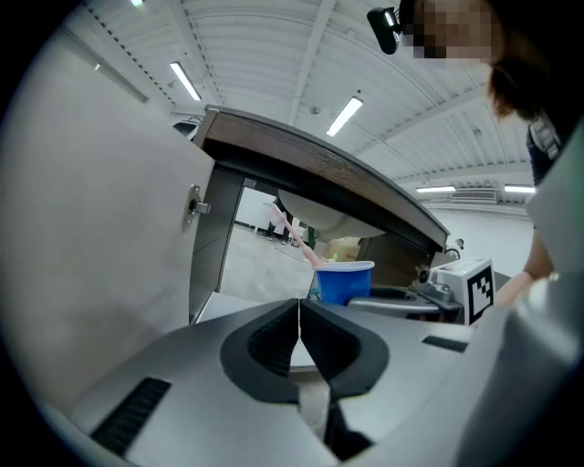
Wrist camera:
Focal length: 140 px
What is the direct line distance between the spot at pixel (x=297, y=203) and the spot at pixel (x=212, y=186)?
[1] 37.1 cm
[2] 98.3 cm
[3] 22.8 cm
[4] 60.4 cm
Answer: 3
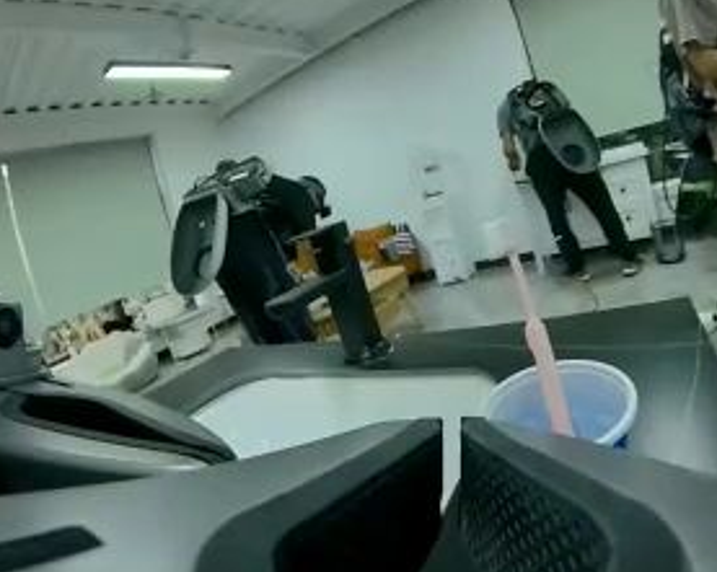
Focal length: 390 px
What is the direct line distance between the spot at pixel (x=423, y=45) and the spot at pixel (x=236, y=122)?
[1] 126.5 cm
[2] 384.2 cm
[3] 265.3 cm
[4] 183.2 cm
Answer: 3
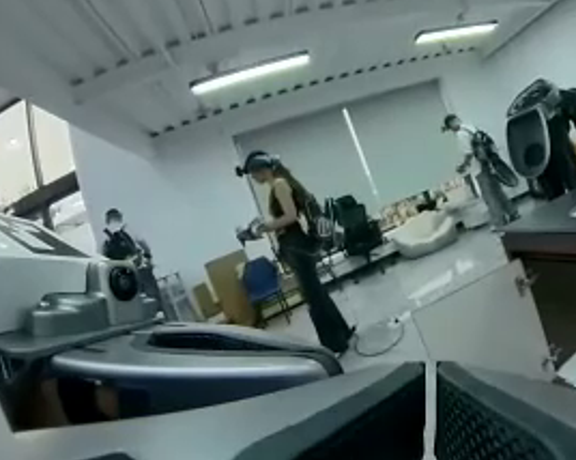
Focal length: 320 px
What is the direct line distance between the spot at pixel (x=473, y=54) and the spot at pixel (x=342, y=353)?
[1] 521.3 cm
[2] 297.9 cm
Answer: 1
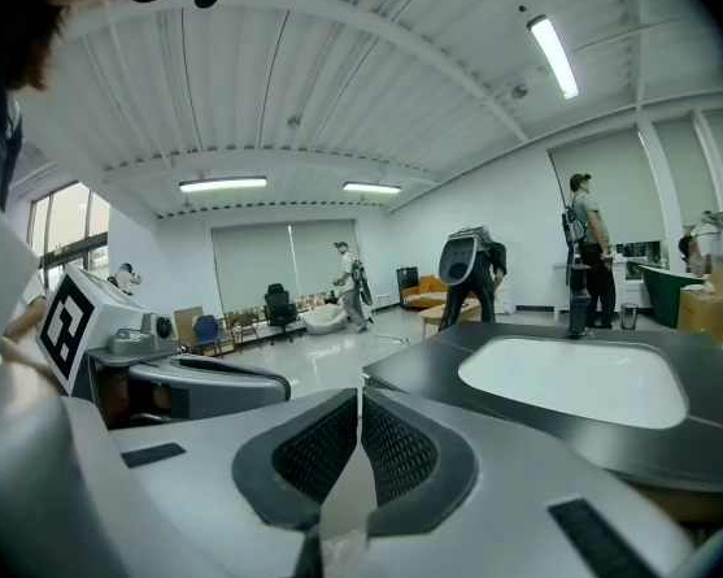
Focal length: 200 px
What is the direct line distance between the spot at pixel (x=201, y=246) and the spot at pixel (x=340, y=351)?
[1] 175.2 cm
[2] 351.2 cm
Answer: 2
